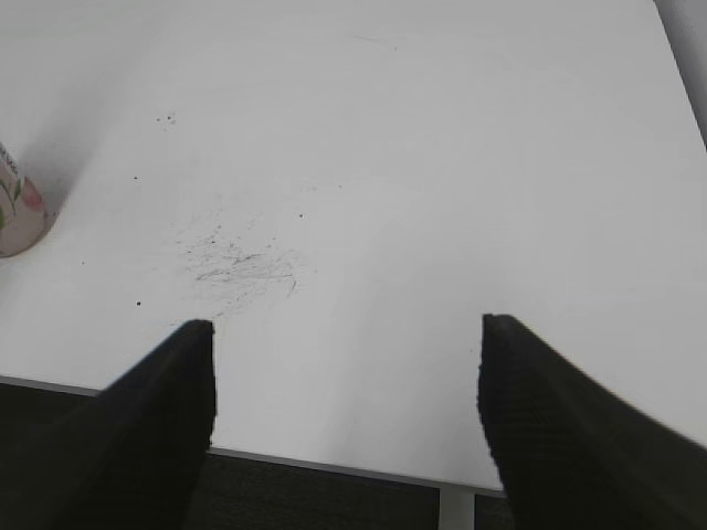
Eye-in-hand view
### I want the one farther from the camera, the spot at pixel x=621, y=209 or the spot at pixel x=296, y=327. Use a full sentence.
As for the spot at pixel x=621, y=209 and the spot at pixel x=296, y=327, the farther away is the spot at pixel x=621, y=209.

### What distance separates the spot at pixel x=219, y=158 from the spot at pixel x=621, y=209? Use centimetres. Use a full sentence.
The real-world distance between the spot at pixel x=219, y=158 and the spot at pixel x=621, y=209 is approximately 34.3 centimetres.

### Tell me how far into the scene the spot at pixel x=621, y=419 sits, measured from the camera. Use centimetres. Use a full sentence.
The distance from the camera to the spot at pixel x=621, y=419 comes out to 7.9 centimetres.

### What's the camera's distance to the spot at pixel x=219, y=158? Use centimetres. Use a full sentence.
The spot at pixel x=219, y=158 has a depth from the camera of 47.9 centimetres.

